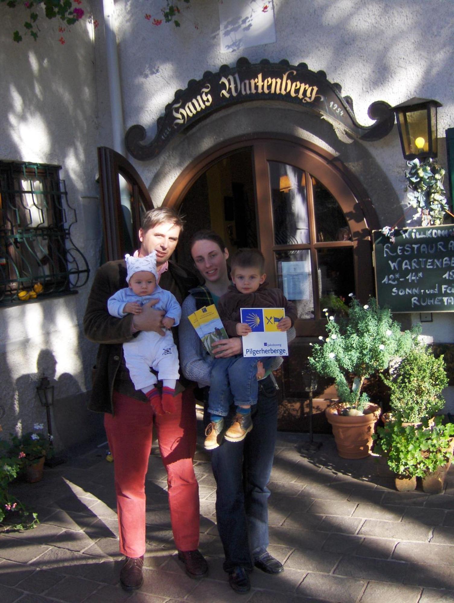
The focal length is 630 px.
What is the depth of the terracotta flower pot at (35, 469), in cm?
473.4
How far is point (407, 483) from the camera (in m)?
4.066
